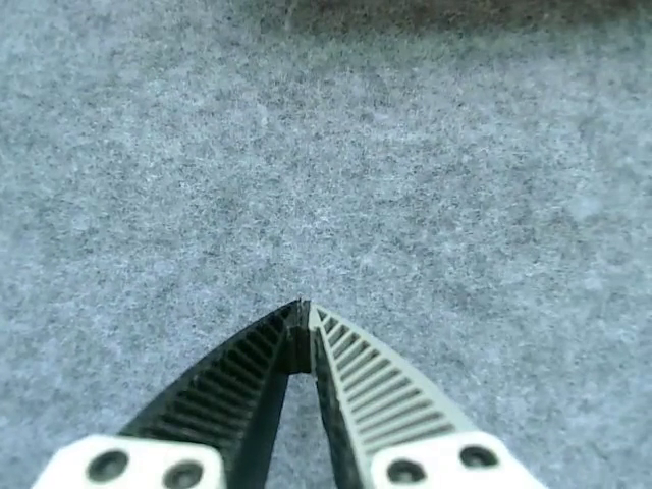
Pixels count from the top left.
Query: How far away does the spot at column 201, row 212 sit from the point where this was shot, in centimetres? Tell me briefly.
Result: Somewhere near 12.8cm.
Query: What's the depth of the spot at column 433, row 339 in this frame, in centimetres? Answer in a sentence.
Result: The depth is 12.9cm.
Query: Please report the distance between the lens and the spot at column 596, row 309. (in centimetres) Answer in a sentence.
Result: The camera is 13.2cm from the spot at column 596, row 309.
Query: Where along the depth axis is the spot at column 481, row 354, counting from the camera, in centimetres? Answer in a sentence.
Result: I'd say 12.9cm.
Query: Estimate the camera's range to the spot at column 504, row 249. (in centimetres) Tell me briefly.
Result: Depth: 13.2cm.
